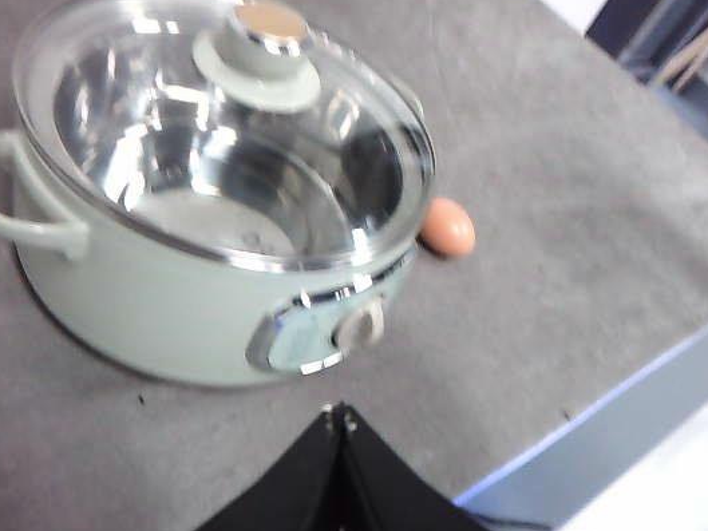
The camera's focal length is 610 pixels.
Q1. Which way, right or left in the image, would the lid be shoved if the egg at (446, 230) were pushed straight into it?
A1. left

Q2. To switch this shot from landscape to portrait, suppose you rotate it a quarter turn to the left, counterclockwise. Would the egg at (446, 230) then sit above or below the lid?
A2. above

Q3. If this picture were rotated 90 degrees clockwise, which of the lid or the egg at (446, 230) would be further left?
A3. the egg

